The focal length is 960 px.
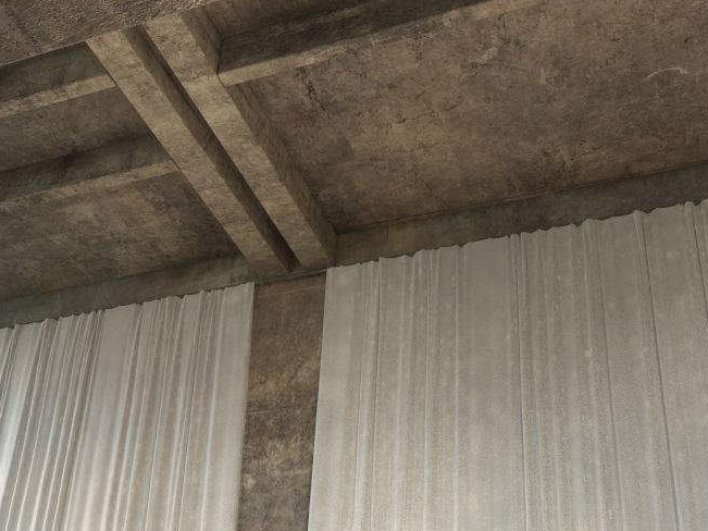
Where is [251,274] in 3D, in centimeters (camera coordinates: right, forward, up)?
(-146, 1379, -14)

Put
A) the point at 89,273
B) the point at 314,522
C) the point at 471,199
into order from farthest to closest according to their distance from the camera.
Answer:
1. the point at 89,273
2. the point at 471,199
3. the point at 314,522

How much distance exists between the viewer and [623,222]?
12.0 m

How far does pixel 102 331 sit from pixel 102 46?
4.94 m

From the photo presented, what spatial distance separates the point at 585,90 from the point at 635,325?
272cm

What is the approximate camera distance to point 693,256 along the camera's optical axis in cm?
1134

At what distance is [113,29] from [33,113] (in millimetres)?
8848

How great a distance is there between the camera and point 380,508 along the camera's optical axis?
10.8 metres

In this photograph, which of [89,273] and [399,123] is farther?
[89,273]

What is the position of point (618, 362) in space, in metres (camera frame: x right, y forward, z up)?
(2.98, 10.86, -1.10)

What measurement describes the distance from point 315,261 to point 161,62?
355 cm

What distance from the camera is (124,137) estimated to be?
40.1ft

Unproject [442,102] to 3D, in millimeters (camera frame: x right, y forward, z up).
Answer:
(1017, 11581, 1855)

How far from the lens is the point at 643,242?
38.4ft

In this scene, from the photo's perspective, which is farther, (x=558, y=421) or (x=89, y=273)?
(x=89, y=273)

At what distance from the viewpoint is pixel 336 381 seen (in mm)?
12043

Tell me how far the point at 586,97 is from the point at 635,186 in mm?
1590

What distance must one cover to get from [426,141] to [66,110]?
439cm

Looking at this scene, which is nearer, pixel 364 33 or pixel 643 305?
pixel 364 33

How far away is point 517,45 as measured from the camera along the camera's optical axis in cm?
1087

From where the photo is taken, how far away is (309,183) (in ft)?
42.0

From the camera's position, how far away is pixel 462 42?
10.9 metres

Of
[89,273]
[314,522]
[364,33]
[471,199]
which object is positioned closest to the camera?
[364,33]
